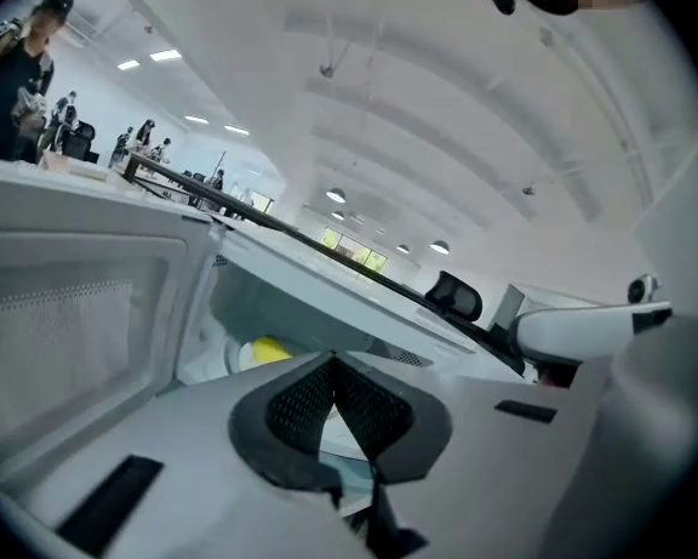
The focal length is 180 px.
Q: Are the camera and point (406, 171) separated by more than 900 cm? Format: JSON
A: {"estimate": false}
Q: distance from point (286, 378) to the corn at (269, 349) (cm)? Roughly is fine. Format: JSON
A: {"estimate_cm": 25}
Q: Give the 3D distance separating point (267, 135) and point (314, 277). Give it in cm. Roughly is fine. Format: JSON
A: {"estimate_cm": 405}
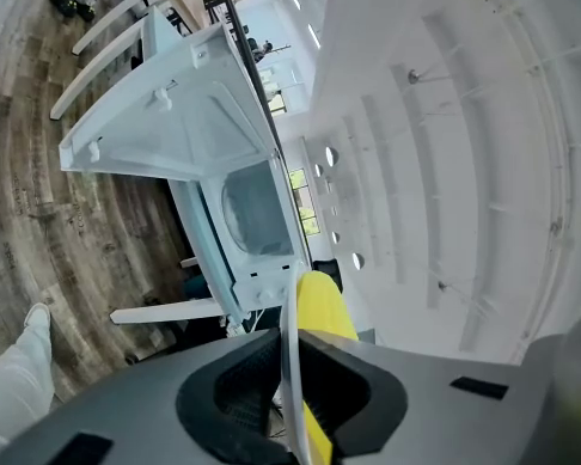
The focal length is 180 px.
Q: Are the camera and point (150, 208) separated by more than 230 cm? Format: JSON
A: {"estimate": false}
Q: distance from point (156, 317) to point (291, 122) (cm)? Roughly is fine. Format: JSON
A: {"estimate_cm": 636}
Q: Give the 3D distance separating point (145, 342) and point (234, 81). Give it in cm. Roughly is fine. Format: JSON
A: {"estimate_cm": 124}
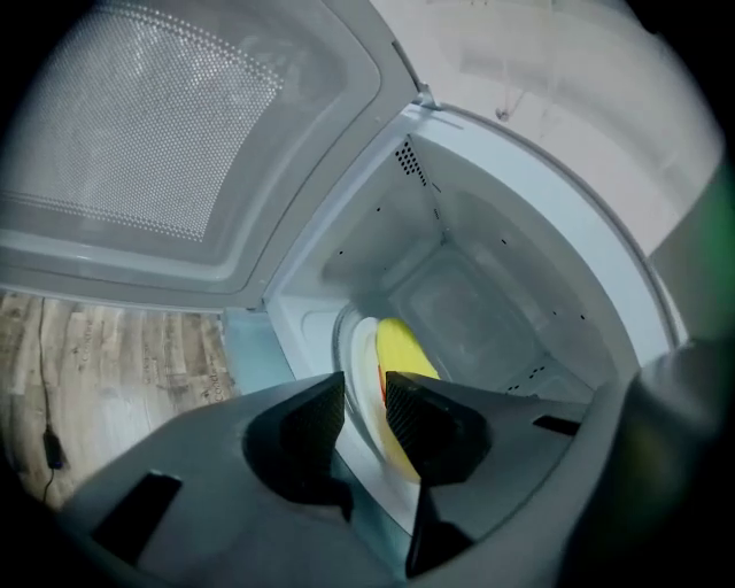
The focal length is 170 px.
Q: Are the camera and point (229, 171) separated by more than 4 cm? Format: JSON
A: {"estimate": true}
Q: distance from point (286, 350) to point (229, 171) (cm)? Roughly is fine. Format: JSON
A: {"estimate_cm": 14}
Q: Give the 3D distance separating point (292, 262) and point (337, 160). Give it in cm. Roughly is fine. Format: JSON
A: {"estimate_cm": 9}
